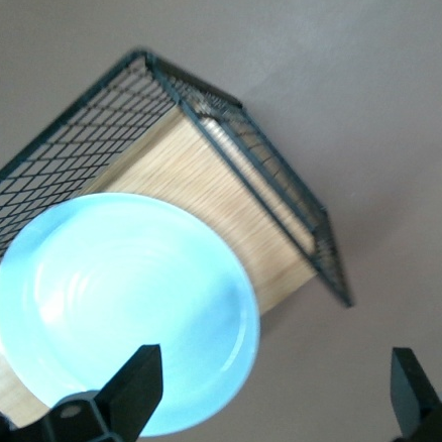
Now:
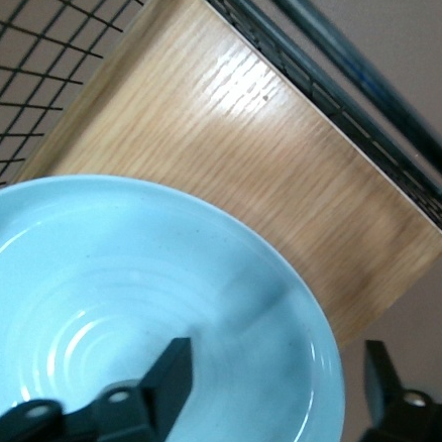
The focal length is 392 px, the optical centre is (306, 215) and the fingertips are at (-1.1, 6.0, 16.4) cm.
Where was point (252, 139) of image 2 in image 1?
[225, 184]
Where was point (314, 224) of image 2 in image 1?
[254, 236]
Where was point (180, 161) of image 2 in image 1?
[183, 190]
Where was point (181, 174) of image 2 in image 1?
[183, 197]
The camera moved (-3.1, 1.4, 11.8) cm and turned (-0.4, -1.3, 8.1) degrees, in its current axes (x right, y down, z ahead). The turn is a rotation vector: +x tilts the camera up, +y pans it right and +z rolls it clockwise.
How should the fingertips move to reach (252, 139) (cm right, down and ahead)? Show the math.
In image 1: (225, 184)
Lens distortion: small
Without the rotation = (225, 184) rotated by (0.4, 1.3, -8.1) degrees = (230, 192)
Disparity in y = 192 - 139 = 53 px
Pixels from centre = 192 - 215 = -23 px
Depth = (focal length * move down - pixels from centre * move ahead) / disparity = (392 * 1.4 - (-23) * 11.8) / 53 = (548.8 - (-271.4)) / 53 = 820.2 / 53 = 15.5 cm
Right of the camera = (x - centre x) * depth / focal length = (252 - 306) * 15.5 / 392 = -2.1 cm
Down from the camera = (y - centre y) * depth / focal length = (139 - 215) * 15.5 / 392 = -3.0 cm
From the fingertips = (right, down, depth) - fingertips = (-2.1, -3.0, 15.5) - (-1.1, 6.0, 16.4) = (-1.0, -9.0, -0.9) cm
Would closing now pinch that exact spot? no
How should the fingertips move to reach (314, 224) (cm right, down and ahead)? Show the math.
In image 1: (254, 236)
Lens distortion: small
Without the rotation = (254, 236) rotated by (0.4, 1.3, -8.1) degrees = (266, 240)
Disparity in x = 266 - 314 = -48 px
Pixels from centre = 266 - 306 = -40 px
Depth = (focal length * move right - pixels from centre * move ahead) / disparity = (392 * (-3.1) - (-40) * 11.8) / (-48) = (-1215.2 - (-472)) / (-48) = -743.2 / (-48) = 15.5 cm
Right of the camera = (x - centre x) * depth / focal length = (314 - 306) * 15.5 / 392 = 0.3 cm
Down from the camera = (y - centre y) * depth / focal length = (224 - 215) * 15.5 / 392 = 0.4 cm
From the fingertips = (right, down, depth) - fingertips = (0.3, 0.4, 15.5) - (-1.1, 6.0, 16.4) = (1.4, -5.6, -0.9) cm
Would closing now pinch that exact spot? no
